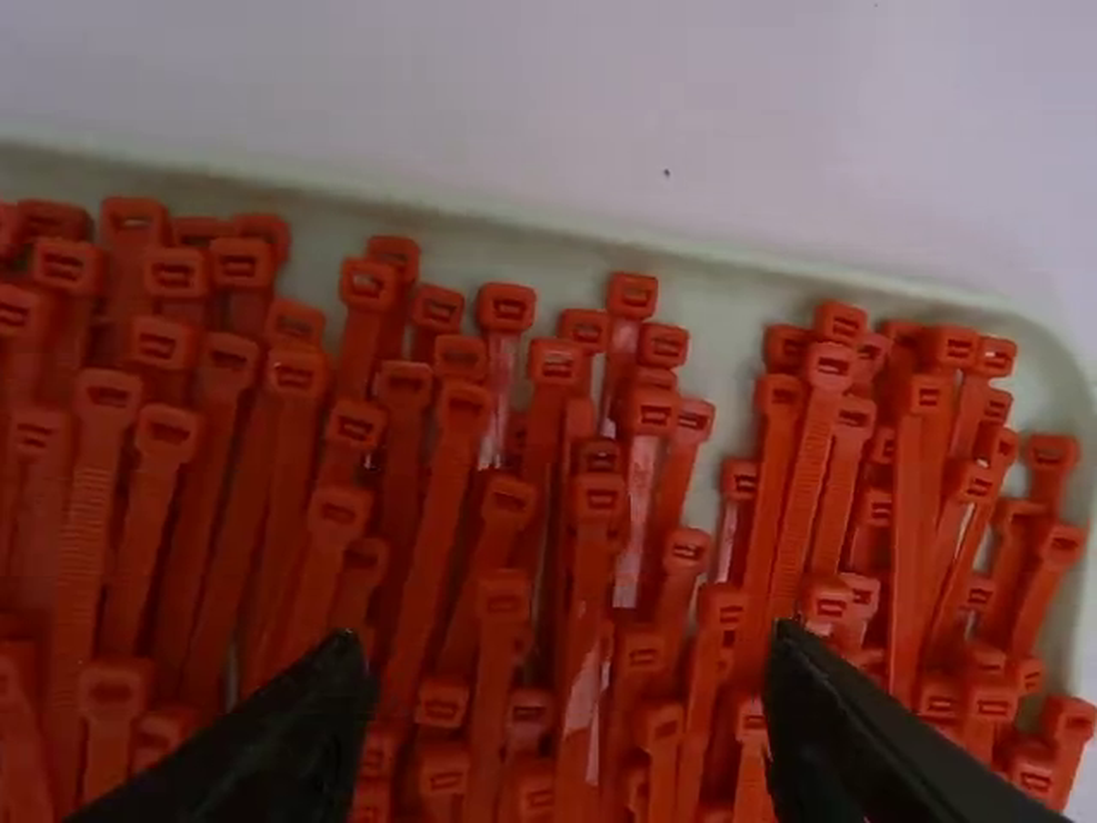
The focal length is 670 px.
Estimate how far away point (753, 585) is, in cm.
13.5
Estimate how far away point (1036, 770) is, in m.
0.141
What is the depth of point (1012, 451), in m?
0.146
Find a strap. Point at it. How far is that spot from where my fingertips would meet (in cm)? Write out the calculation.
Where the fingertips would meet: at (566, 660), depth ≈ 9.5 cm
Strap: at (168, 432), depth ≈ 10.9 cm
Ahead = object depth - fingertip depth = 10.9 - 9.5 = 1.4 cm
Right of the fingertips ≈ -6.5 cm
Down from the fingertips ≈ -3.2 cm
Straight-line distance = sqrt(ahead^2 + right^2 + down^2) = sqrt(1.4^2 + (-6.5)^2 + (-3.2)^2) = 7.4 cm
